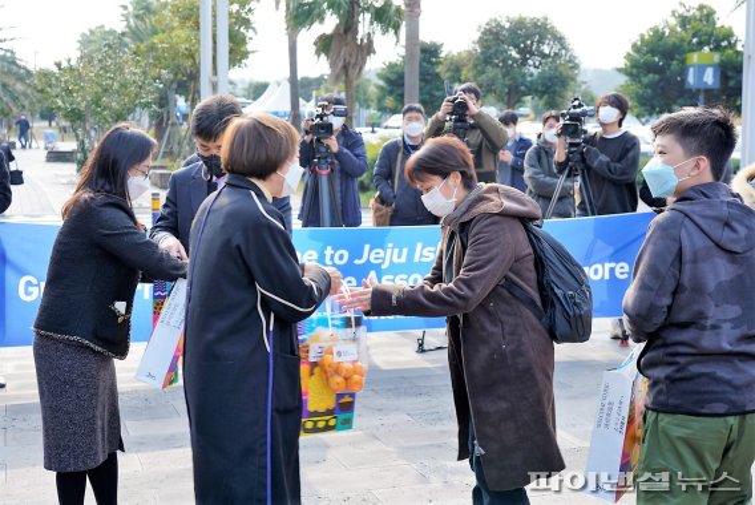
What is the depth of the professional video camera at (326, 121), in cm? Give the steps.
Edges: (335, 104), (320, 140)
True size ≈ 30.6 cm
Size in the image = sqrt((335 - 320)^2 + (140 - 104)^2) = 39 px
Focal length ≈ 960 px
Depth = focal length * true size / size in the image = 960 * 30.6 / 39 = 753.2 cm
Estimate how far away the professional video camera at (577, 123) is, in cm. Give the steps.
Edges: (578, 97), (558, 136)
True size ≈ 35.6 cm
Size in the image = sqrt((578 - 558)^2 + (136 - 97)^2) = 44 px
Depth = focal length * true size / size in the image = 960 * 35.6 / 44 = 776.7 cm
